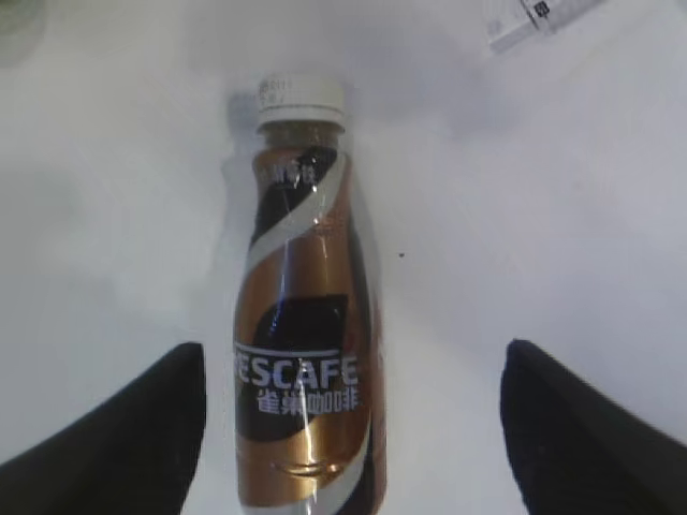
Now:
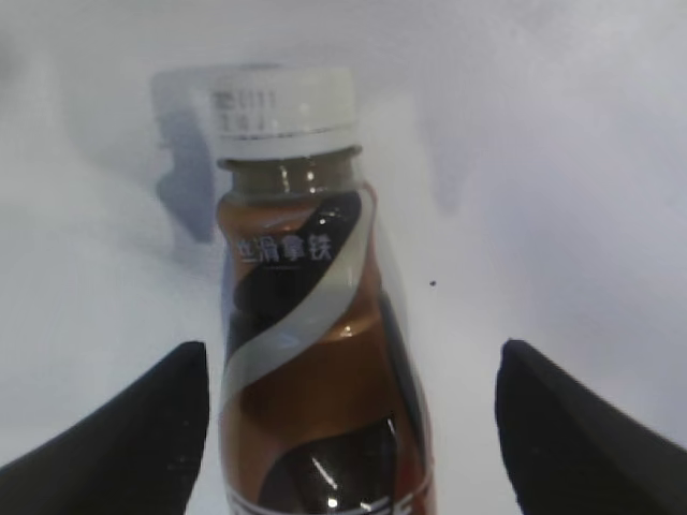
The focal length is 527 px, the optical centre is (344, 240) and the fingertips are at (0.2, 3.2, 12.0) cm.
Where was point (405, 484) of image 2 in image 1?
[350, 347]
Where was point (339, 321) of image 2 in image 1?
[315, 226]
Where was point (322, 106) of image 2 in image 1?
[318, 94]
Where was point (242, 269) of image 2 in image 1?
[262, 192]
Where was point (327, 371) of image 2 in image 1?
[304, 256]
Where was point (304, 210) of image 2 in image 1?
[302, 149]
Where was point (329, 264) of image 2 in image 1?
[313, 187]
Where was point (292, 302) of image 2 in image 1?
[287, 210]
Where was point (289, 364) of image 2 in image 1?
[281, 249]
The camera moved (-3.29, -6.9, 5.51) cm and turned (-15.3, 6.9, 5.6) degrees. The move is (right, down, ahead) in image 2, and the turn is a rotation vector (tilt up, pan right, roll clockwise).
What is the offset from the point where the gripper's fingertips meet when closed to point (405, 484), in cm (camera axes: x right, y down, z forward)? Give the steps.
In image 1: (350, 347)
Lens distortion: small
With the camera's turn undone = (350, 347) rotated by (15.3, -6.9, -5.6) degrees = (290, 207)
Parallax in y = 207 - 484 = -277 px
Pixels from centre = 207 - 240 = -33 px
Depth = (focal length * move down - pixels from centre * move ahead) / parallax = (527 * (-6.9) - (-33) * 5.51) / (-277) = (-3636.3 - (-181.83)) / (-277) = -3454.47 / (-277) = 12.5 cm
Right of the camera = (x - centre x) * depth / focal length = (405 - 344) * 12.5 / 527 = 1.4 cm
Down from the camera = (y - centre y) * depth / focal length = (484 - 240) * 12.5 / 527 = 5.8 cm
Offset = (right, down, depth) - fingertips = (1.4, 5.8, 12.5) - (0.2, 3.2, 12.0) = (1.2, 2.6, 0.5) cm
Between the fingers? no
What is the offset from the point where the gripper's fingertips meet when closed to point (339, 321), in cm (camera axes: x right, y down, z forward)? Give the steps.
In image 1: (315, 226)
Lens distortion: small
With the camera's turn undone = (315, 226) rotated by (15.3, -6.9, -5.6) degrees = (239, 86)
Parallax in y = 86 - 321 = -235 px
Pixels from centre = 86 - 240 = -154 px
Depth = (focal length * move down - pixels from centre * move ahead) / parallax = (527 * (-6.9) - (-154) * 5.51) / (-235) = (-3636.3 - (-848.54)) / (-235) = -2787.76 / (-235) = 11.9 cm
Right of the camera = (x - centre x) * depth / focal length = (339 - 344) * 11.9 / 527 = -0.1 cm
Down from the camera = (y - centre y) * depth / focal length = (321 - 240) * 11.9 / 527 = 1.8 cm
Offset = (right, down, depth) - fingertips = (-0.1, 1.8, 11.9) - (0.2, 3.2, 12.0) = (-0.3, -1.4, -0.1) cm
Between the fingers? maybe
